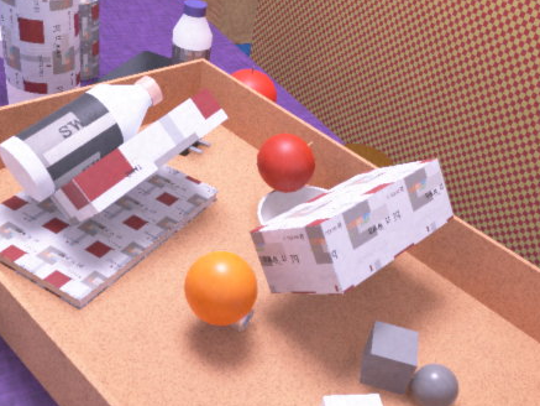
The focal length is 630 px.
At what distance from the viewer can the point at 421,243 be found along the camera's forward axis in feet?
2.248

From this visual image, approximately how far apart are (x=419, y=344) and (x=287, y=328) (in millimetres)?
129

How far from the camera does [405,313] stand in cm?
62.4

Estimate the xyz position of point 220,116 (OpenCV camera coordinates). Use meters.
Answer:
(-0.049, -0.085, 0.632)

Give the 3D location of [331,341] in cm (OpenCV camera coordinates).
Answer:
(5.8, 12.8, 57.9)

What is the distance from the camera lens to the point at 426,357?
22.91 inches

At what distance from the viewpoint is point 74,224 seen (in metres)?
0.622

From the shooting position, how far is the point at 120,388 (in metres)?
0.503

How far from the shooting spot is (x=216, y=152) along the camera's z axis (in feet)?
2.638

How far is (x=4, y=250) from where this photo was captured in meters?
0.587

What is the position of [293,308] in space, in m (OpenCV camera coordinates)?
(0.023, 0.102, 0.605)

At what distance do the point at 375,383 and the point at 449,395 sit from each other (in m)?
0.064

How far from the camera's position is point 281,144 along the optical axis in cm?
65.8

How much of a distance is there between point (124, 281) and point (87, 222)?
8.2 cm

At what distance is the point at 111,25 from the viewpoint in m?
1.068
